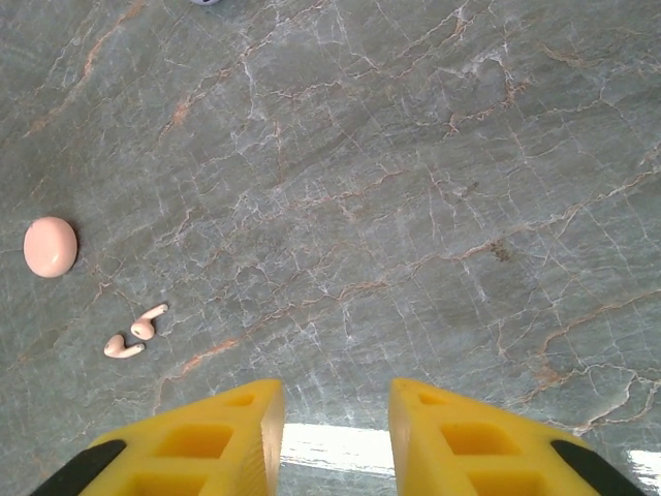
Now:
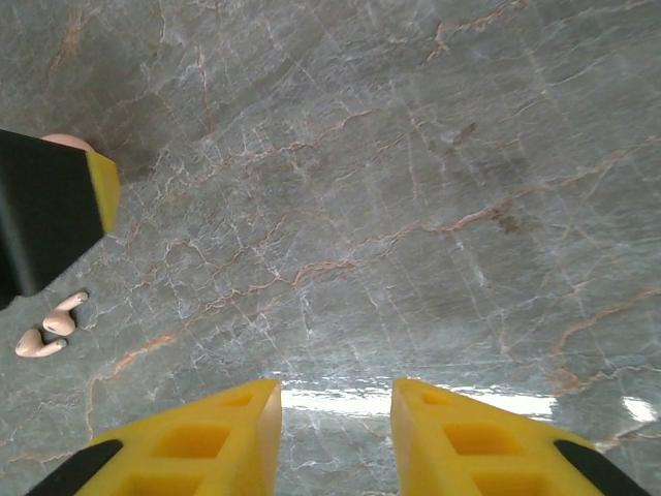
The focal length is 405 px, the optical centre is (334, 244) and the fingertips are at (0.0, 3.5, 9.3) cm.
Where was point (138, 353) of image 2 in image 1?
[205, 356]
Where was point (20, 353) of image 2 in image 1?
[107, 354]
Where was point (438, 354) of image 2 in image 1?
[450, 355]
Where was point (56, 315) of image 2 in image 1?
[141, 322]
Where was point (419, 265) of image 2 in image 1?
[436, 285]
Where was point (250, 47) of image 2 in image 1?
[315, 124]
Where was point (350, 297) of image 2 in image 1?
[382, 309]
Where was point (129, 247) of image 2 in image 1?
[207, 268]
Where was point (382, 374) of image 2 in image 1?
[406, 372]
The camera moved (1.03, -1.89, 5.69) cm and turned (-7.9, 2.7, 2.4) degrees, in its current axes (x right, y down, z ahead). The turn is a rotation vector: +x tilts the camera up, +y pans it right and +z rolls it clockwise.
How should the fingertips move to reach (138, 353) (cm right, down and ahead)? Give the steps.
In image 1: (205, 356)
Lens distortion: small
Corrected for the turn = (205, 356) rotated by (7.9, -2.7, -2.4) degrees = (191, 305)
Shift in x = 191 - 138 = 53 px
Pixels from centre = 191 - 334 = -143 px
Depth = (focal length * move right - pixels from centre * move ahead) / shift = (405 * 1.03 - (-143) * 5.69) / 53 = (417.15 - (-813.67)) / 53 = 1230.82 / 53 = 23.2 cm
Right of the camera = (x - centre x) * depth / focal length = (138 - 334) * 23.2 / 405 = -11.2 cm
Down from the camera = (y - centre y) * depth / focal length = (353 - 244) * 23.2 / 405 = 6.2 cm
From the fingertips = (right, down, depth) - fingertips = (-11.2, 6.2, 23.2) - (0.0, 3.5, 9.3) = (-11.2, 2.7, 13.9) cm
Between the fingers? no
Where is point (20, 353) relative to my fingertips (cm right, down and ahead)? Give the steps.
In image 1: (107, 354)
Lens distortion: small
Corrected for the turn = (107, 354) rotated by (7.9, -2.7, -2.4) degrees = (92, 308)
Shift in x = 92 - 20 = 72 px
Pixels from centre = 92 - 334 = -242 px
Depth = (focal length * move right - pixels from centre * move ahead) / shift = (405 * 1.03 - (-242) * 5.69) / 72 = (417.15 - (-1376.98)) / 72 = 1794.13 / 72 = 24.9 cm
Right of the camera ~ -19.6 cm
Down from the camera ~ 6.8 cm
From the fingertips = (right, down, depth) - fingertips = (-19.6, 6.8, 24.9) - (0.0, 3.5, 9.3) = (-19.6, 3.3, 15.6) cm
Between the fingers? no
